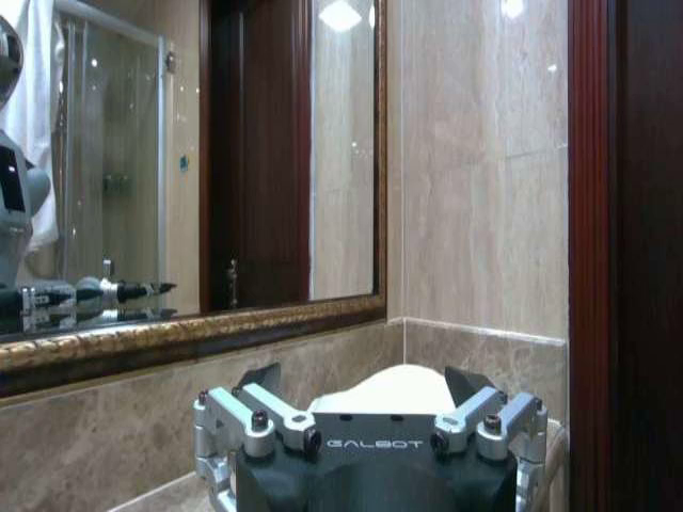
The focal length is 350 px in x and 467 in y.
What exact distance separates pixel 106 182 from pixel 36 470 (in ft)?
5.723

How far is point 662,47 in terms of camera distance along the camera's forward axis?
0.677 meters

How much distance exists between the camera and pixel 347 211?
1070 mm

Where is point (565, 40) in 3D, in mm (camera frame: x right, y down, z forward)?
(439, -329, 705)

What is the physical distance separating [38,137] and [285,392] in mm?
1683

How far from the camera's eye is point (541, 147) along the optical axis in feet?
2.382

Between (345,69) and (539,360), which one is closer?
(539,360)

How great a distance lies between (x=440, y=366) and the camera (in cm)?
84.0

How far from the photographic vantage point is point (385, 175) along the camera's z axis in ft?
2.755

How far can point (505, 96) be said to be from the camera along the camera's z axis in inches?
30.67

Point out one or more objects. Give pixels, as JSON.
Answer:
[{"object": "mirror", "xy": [342, 16]}]

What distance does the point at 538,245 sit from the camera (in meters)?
0.724

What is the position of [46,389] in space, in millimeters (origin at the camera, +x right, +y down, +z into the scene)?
(-342, 113, 394)

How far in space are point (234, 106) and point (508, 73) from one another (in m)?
1.263

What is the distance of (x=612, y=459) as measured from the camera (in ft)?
2.055

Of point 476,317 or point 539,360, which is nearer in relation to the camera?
point 539,360

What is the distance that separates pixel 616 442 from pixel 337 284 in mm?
710

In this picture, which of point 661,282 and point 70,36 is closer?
point 661,282
